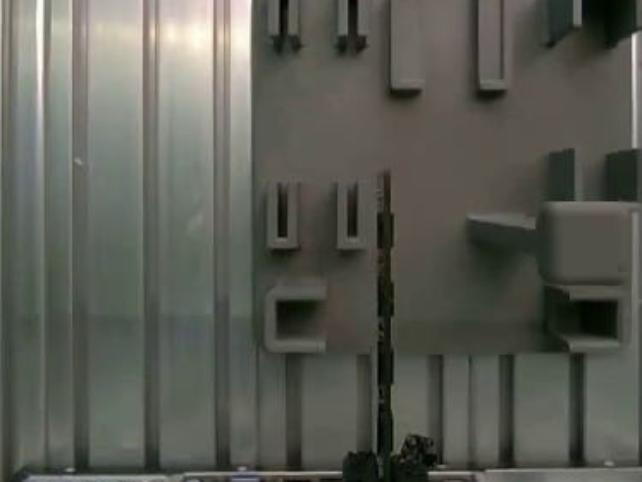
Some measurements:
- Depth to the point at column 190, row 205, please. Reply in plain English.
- I'd estimate 38.0 centimetres.
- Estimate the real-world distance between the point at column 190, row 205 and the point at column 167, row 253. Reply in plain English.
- My estimate is 2.9 centimetres.
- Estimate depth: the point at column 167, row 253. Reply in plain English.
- Approximately 38.2 centimetres.
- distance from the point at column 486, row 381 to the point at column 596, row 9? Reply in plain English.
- Around 21.5 centimetres.
